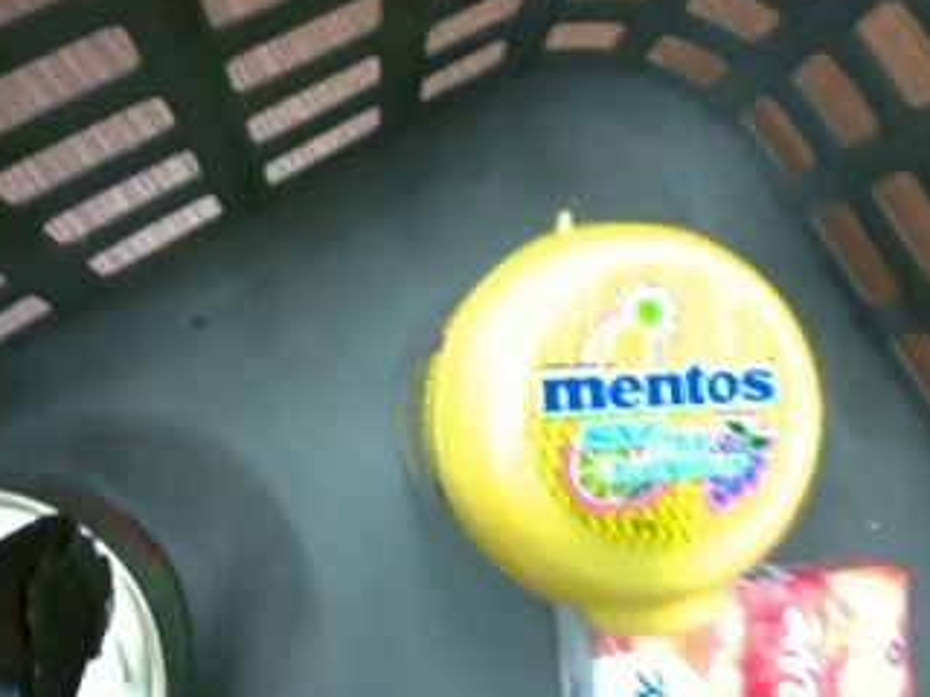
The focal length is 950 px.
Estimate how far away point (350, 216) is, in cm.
21.4
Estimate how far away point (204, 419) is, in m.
0.20
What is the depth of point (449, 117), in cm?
21.8
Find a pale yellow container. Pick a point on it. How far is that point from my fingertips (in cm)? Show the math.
Where the fingertips would meet: at (561, 565), depth ≈ 9.5 cm
Pale yellow container: at (623, 390), depth ≈ 12.7 cm
Forward = object depth − fingertip depth = 12.7 − 9.5 = 3.2 cm
Right of the fingertips ≈ 0.8 cm
Down from the fingertips ≈ -1.2 cm
Total distance = √(forward² + right² + down²) = √(3.2² + 0.8² + (-1.2)²) = 3.5 cm
